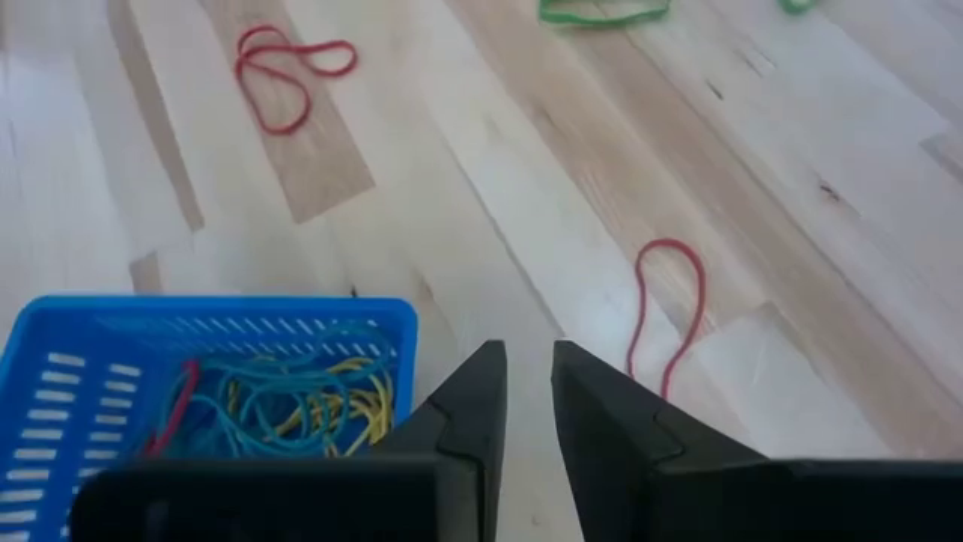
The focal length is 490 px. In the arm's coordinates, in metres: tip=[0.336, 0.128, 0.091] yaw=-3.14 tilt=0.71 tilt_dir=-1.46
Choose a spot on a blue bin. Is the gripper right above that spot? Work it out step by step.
Blue bin: pixel (98, 348)
Spot straight below the gripper: (532, 403)
Error right in the picture ≈ -0.181 m
Error up in the picture ≈ 0.019 m
Picture right, in the arm's axes = (cos(yaw), sin(yaw)) = (cos(-3.14), sin(-3.14)) = (-1.000, -0.002)
Picture up, in the arm's axes = (-sin(yaw), cos(yaw)) = (0.002, -1.000)
Move = error right × picture right + error up × picture up = -0.181 × (-1.000, -0.002) + 0.019 × (0.002, -1.000) = (0.181, -0.019) m
Goal = tip + move = (0.336, 0.128) + (0.181, -0.019) = (0.517, 0.109) m
Distance to move = √(0.181² + (-0.019)²) = 0.182 m
Lined up (within 0.02 m)? 0.182 ≥ 0.02, so no
